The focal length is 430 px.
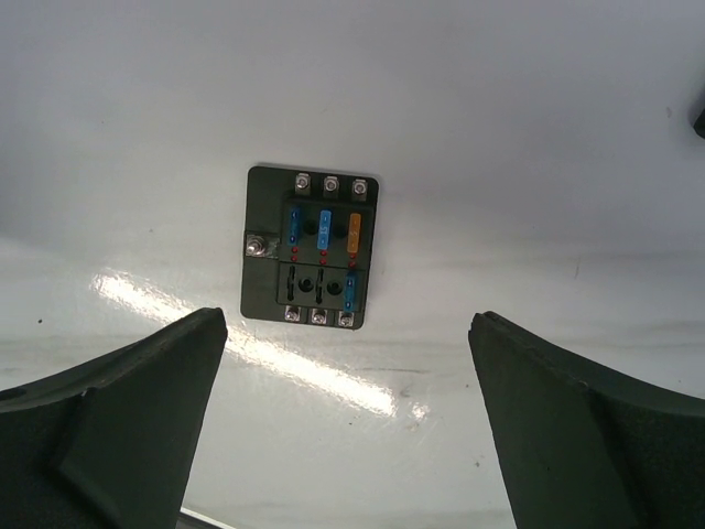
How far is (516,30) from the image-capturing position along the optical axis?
0.723 feet

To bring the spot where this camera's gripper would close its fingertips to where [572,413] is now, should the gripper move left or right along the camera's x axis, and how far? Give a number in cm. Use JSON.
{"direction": "right", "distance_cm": 4.8}

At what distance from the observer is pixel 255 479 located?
0.905 ft

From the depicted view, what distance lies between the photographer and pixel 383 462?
0.27 meters

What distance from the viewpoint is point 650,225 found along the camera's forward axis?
0.24 m

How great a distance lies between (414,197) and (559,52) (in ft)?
0.34

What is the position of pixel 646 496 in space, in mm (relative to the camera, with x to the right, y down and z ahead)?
(44, 34, 64)

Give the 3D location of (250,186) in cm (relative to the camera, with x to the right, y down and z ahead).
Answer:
(-5.8, -4.4, 23.7)

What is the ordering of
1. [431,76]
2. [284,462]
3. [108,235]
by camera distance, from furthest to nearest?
1. [284,462]
2. [108,235]
3. [431,76]

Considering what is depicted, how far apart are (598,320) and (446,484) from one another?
0.14m

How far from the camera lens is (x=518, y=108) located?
229mm

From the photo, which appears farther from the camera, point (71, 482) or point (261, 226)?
point (261, 226)

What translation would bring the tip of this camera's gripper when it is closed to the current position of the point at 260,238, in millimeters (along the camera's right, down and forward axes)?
(-47, -34, 92)

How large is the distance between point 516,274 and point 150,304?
0.21 metres

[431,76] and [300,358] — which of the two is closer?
[431,76]

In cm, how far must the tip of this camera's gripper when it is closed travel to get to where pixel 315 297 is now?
8.3

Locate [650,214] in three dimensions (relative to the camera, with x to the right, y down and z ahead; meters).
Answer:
(0.164, -0.030, 0.239)

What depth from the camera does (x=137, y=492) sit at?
0.297 feet

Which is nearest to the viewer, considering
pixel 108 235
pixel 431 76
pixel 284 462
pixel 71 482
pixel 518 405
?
pixel 71 482

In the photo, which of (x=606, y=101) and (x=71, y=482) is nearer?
(x=71, y=482)

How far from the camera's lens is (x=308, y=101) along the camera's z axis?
231 mm

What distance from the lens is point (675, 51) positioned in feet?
0.72

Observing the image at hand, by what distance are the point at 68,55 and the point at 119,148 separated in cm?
5.3

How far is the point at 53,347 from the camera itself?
0.26 meters

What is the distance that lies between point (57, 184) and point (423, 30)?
21.8 centimetres

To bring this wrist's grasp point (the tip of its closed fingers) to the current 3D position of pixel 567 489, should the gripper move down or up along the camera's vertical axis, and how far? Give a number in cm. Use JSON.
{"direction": "down", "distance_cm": 2.6}

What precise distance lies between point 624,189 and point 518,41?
0.323 feet
